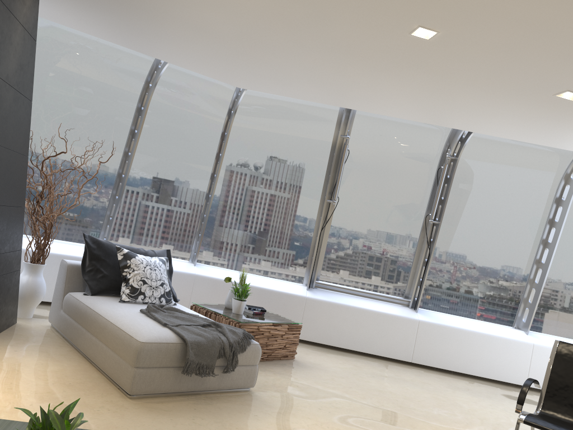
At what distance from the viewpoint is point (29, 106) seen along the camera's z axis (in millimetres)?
4021

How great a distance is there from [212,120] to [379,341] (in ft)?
12.2

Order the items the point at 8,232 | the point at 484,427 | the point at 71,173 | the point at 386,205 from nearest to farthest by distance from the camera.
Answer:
the point at 8,232
the point at 484,427
the point at 71,173
the point at 386,205

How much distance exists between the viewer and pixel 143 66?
235 inches

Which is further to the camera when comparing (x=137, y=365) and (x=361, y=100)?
(x=361, y=100)

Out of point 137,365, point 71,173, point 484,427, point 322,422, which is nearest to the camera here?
point 137,365

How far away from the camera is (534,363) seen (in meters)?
6.58

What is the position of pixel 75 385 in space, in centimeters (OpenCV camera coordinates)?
(-153, 124, 360)

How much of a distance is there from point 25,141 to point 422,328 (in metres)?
5.19

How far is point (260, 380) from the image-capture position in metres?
4.63

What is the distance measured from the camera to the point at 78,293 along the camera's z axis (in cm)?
481

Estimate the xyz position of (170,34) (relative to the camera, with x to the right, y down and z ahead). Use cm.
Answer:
(-102, -159, 436)

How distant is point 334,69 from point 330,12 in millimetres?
1070

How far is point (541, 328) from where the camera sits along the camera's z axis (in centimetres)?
710

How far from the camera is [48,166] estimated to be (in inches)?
237

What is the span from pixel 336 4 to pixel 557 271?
5.46 metres

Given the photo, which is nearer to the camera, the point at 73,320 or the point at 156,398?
the point at 156,398

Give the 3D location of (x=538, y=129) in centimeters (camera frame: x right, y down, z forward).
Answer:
(250, -85, 493)

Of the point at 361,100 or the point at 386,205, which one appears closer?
the point at 361,100

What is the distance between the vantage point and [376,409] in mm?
4474

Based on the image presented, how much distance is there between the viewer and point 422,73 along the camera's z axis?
4.10 m

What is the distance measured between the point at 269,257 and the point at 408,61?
3.95 metres

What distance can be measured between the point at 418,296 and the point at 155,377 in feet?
13.9
